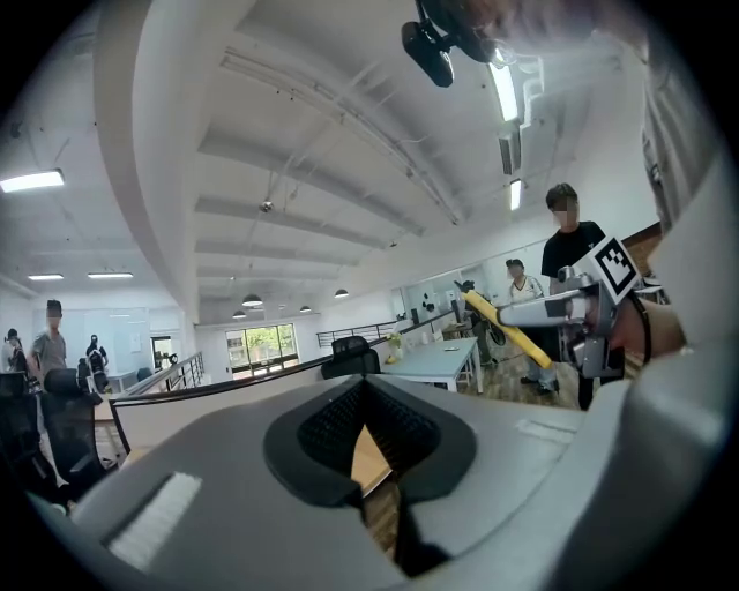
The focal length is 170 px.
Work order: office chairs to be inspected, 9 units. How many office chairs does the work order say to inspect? The work order says to inspect 9 units.
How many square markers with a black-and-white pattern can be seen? Just one
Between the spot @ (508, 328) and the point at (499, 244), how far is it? Approx. 5.49 meters.
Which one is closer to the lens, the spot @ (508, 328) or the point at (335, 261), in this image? The spot @ (508, 328).
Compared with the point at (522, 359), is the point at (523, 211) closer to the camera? No.
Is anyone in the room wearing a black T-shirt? Yes, a person standing on the right is wearing one.
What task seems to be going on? Handling something with hand-held grippers
